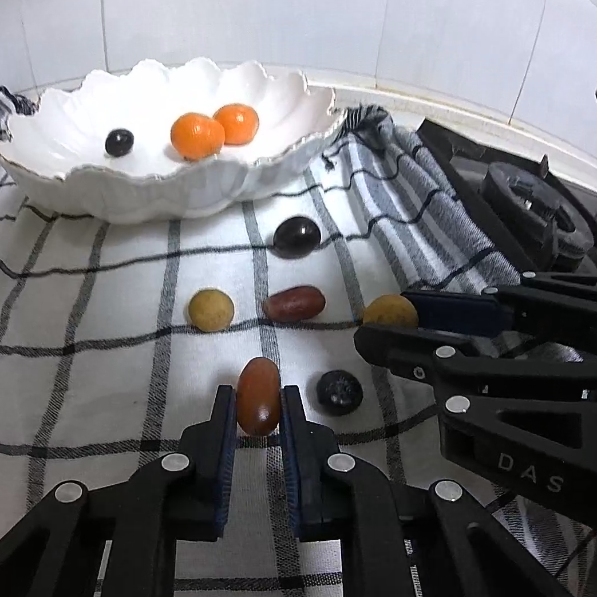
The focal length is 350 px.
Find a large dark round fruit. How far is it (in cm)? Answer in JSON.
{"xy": [297, 237], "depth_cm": 20.9}
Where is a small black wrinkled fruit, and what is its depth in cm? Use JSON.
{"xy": [339, 392], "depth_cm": 15.2}
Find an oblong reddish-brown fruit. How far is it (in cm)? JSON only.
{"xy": [259, 396], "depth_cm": 11.7}
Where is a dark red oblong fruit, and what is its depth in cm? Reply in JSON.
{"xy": [294, 303], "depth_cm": 18.2}
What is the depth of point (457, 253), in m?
0.20
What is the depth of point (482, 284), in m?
0.18
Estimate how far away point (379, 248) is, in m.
0.22
